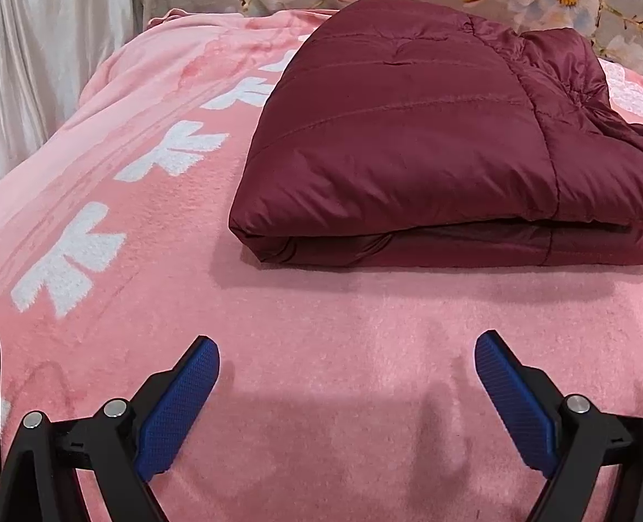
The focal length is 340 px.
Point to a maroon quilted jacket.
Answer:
(433,140)

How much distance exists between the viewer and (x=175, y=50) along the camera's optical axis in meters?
0.46

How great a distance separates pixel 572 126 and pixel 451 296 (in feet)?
0.36

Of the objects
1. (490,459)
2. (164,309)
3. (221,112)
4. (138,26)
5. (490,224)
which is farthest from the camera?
(138,26)

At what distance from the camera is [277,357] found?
14.4cm

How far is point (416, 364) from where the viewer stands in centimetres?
13.4

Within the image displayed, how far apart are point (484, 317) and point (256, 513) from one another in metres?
0.13

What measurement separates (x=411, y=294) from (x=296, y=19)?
0.68 m

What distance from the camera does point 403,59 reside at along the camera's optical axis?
0.581 feet

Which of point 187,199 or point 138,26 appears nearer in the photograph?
point 187,199

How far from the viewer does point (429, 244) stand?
15.3cm

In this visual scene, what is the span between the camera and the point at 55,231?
22.9cm

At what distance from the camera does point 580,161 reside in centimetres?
11.2

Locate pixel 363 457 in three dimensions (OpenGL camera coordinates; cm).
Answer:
(1.4, -7.3, -10.9)

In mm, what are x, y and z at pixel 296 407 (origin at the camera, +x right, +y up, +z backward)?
(-11, -59, -127)

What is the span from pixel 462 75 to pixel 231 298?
17.4 cm

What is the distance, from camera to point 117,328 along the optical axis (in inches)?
6.30

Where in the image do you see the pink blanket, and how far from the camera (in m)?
[345, 349], 0.143 m

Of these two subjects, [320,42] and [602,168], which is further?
[320,42]

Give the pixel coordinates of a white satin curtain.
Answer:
[42, 48]
